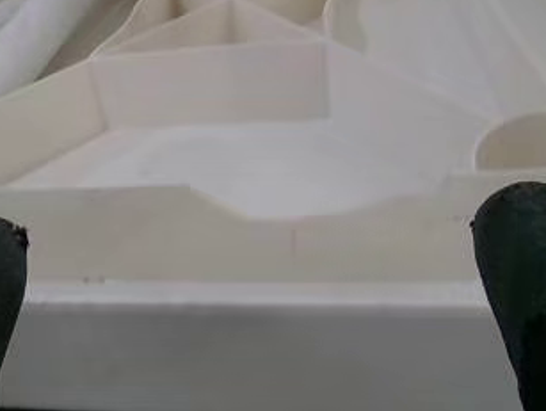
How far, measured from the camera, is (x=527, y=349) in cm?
8.9

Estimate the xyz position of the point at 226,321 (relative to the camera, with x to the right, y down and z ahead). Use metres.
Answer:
(-0.010, 0.023, 0.147)

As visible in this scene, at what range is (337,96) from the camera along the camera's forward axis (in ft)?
0.890

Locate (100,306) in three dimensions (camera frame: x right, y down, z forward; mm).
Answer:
(-36, 21, 147)

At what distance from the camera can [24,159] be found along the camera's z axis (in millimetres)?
263

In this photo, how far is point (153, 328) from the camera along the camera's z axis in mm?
150

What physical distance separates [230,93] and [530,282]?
0.206 metres

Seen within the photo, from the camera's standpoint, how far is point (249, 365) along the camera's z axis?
15.4 centimetres

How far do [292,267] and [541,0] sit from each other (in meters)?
0.194

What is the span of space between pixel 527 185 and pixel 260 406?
84mm

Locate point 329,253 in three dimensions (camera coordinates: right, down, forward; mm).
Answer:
(13, 11, 174)

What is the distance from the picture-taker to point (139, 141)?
284 millimetres

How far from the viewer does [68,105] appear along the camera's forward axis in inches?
11.05

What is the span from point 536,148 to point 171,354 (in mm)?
111

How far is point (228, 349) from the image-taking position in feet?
0.498

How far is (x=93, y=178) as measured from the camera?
26.3cm
